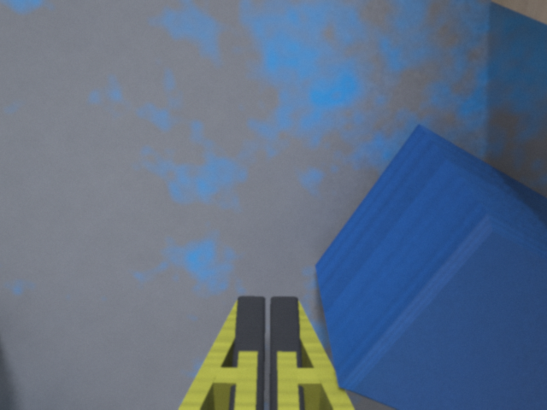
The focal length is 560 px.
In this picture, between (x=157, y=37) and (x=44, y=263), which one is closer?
(x=157, y=37)

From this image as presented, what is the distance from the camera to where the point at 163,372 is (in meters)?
0.141

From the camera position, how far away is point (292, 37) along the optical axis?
10.2cm

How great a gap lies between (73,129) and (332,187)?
53 millimetres

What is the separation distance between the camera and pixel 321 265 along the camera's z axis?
0.400 ft

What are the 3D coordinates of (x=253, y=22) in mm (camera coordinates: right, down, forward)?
(-4, -33, 101)

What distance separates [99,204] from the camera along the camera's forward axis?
0.117 metres

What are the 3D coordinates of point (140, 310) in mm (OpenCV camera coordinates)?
(-31, 25, 131)

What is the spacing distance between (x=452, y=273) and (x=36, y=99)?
8.1 centimetres

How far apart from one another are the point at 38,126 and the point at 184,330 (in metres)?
0.058

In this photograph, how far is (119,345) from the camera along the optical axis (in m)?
0.136

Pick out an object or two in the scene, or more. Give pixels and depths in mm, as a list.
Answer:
- cube (469,290): 84 mm

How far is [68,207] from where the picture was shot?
11.7 centimetres

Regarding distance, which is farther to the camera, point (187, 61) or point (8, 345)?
point (8, 345)

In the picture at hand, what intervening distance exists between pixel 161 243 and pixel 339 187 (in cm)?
4.1

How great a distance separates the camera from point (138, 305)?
13.0 centimetres

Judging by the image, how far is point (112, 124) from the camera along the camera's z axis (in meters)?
0.109
